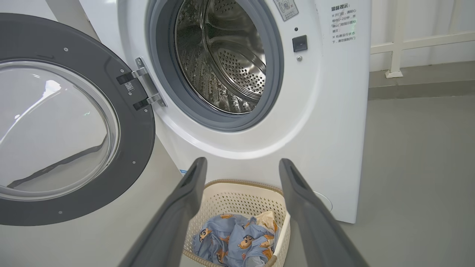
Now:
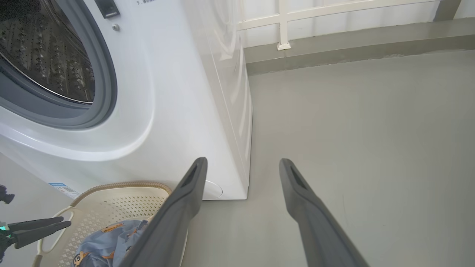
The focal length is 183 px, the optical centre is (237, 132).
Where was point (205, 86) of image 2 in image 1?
[363, 108]
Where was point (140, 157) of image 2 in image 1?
[269, 161]
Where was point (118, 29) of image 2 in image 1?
[300, 60]
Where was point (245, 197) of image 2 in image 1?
[353, 221]
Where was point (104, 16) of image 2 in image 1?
[294, 50]
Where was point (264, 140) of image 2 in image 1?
[372, 170]
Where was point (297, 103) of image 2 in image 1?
[412, 136]
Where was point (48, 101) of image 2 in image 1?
[204, 107]
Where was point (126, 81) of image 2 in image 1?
[286, 98]
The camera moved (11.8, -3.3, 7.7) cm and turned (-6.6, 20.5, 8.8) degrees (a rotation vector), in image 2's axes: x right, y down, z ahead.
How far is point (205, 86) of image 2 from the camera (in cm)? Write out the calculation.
Match in image 1: (363, 108)
Lens distortion: small
Without the rotation = (363, 108) rotated by (6.6, -20.5, -8.8) degrees = (279, 79)
Disparity in x = 279 − 205 = 74 px
Pixels from centre = 279 − 237 = 42 px
Depth = (focal length × move right − pixels from centre × move ahead) ÷ disparity = (183 × 11.8 − 42 × 7.7) ÷ 74 = (2159.4 − 323.4) ÷ 74 = 1836 ÷ 74 = 24.8 cm
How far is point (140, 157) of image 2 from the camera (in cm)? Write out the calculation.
Match in image 1: (269, 161)
Lens distortion: small
Without the rotation = (269, 161) rotated by (6.6, -20.5, -8.8) degrees = (205, 139)
Disparity in x = 205 − 140 = 65 px
Pixels from centre = 205 − 237 = -32 px
Depth = (focal length × move right − pixels from centre × move ahead) ÷ disparity = (183 × 11.8 − (-32) × 7.7) ÷ 65 = (2159.4 − (-246.4)) ÷ 65 = 2405.8 ÷ 65 = 37.0 cm
